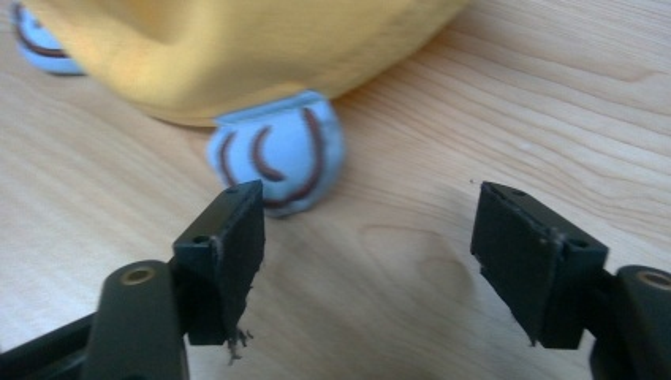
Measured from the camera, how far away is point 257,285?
0.109 metres

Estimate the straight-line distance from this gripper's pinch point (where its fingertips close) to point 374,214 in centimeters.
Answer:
0.9

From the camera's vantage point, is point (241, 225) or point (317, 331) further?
point (317, 331)

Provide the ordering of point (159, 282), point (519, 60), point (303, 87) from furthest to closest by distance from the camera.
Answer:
point (519, 60) → point (303, 87) → point (159, 282)

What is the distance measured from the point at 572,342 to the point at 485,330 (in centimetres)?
3.5

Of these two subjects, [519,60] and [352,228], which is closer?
[352,228]

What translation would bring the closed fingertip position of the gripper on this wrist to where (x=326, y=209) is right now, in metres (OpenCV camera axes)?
(-0.012, 0.001, 0.008)

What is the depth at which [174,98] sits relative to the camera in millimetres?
107

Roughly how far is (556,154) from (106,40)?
6.43 inches

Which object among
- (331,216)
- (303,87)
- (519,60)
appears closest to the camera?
(303,87)

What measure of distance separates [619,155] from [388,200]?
92 millimetres

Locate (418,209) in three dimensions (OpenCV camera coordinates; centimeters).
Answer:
(2.9, 0.7, 12.1)

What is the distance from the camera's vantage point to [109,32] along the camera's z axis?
10.7 cm

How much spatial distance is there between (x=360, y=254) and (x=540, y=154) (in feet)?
0.265

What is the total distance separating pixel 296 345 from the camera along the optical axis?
100 mm

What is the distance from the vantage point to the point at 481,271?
10.5cm

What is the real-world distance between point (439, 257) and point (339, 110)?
0.229 ft

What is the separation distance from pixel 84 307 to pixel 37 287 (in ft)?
0.060

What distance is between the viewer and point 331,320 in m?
0.104

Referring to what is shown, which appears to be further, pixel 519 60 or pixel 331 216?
pixel 519 60

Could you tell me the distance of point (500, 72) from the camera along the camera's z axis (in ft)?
0.497

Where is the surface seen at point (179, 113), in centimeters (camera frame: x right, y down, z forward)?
(-5.2, -2.6, 11.5)

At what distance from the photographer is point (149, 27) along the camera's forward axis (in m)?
0.101

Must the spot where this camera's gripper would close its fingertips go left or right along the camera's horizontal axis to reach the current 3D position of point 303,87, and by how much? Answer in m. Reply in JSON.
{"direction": "left", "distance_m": 0.018}

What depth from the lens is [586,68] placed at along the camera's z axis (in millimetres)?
152

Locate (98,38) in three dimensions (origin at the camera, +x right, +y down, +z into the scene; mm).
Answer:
(-76, -48, 110)

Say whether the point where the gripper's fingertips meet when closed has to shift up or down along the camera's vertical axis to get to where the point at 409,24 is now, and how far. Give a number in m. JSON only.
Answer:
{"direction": "up", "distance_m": 0.048}
